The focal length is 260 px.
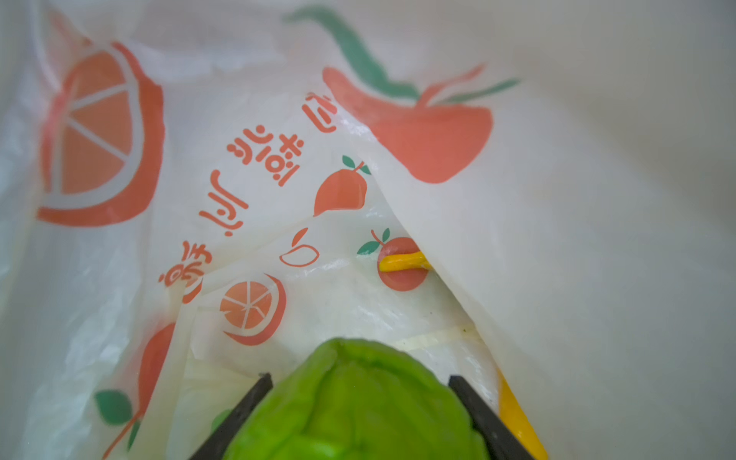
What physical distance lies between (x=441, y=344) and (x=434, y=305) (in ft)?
0.09

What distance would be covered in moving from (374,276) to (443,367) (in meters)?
0.08

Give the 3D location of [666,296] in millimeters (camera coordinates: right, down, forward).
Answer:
(205, 33, 172)

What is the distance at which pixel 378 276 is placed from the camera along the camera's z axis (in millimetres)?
221

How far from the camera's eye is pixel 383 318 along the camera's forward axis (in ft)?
0.69

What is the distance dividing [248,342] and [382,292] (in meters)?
0.13

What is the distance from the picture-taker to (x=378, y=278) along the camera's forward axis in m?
0.22

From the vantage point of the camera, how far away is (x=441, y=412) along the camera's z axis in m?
0.07

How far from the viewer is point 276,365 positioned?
0.720ft

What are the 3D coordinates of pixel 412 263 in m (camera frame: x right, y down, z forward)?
(0.043, 0.016, 0.213)

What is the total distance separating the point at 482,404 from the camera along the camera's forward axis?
75mm

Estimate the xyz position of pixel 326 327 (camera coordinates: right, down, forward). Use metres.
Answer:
(-0.029, 0.067, 0.219)

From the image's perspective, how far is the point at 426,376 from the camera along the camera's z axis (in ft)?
0.24

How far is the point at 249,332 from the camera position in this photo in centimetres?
23.4

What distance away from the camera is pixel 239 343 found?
233 millimetres

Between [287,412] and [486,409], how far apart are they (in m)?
0.06
